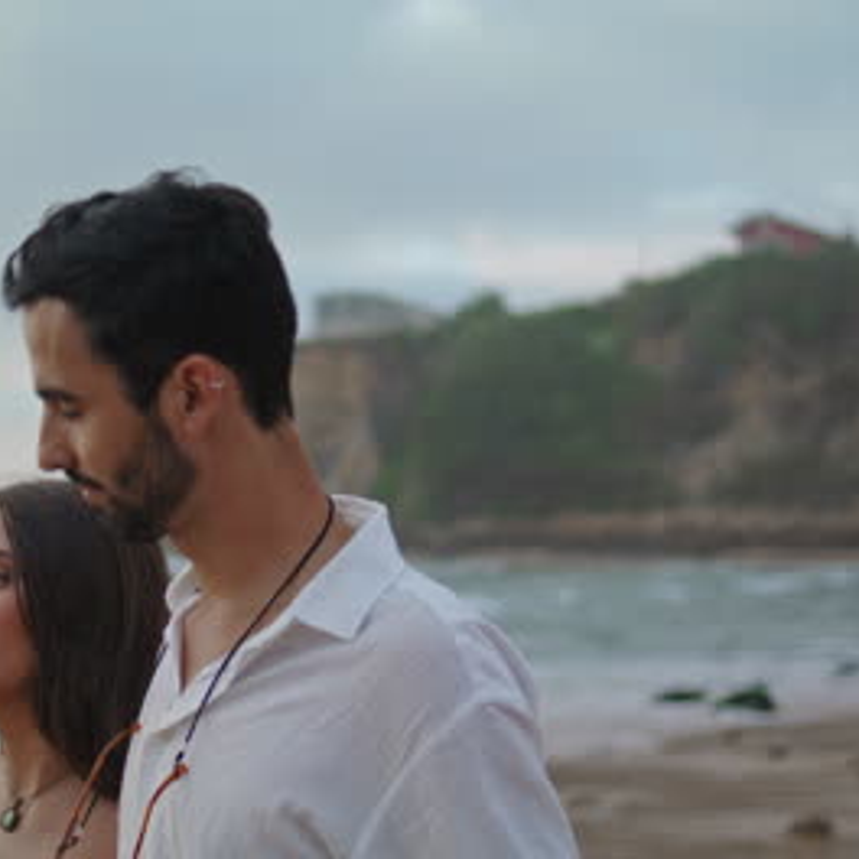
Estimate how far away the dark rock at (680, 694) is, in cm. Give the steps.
Endpoints: (651, 696), (708, 695)
Real size ≈ 34.2 cm
Size in the image = √((708 − 651)² + (696 − 695)²) = 57 px
Focal length ≈ 1570 px
Distance = focal length × real size ÷ size in the image = 1570 × 34.2 ÷ 57 = 942.0 cm
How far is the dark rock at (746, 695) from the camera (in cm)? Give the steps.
Endpoints: (714, 702), (777, 707)
Real size ≈ 35.8 cm
Size in the image = √((777 − 714)² + (707 − 702)²) = 63 px
Distance = focal length × real size ÷ size in the image = 1570 × 35.8 ÷ 63 = 892.2 cm
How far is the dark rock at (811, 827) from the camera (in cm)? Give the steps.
Endpoints: (786, 829), (835, 829)
Real size ≈ 15.9 cm
Size in the image = 835 − 786 = 49 px
Distance = focal length × real size ÷ size in the image = 1570 × 15.9 ÷ 49 = 509.4 cm
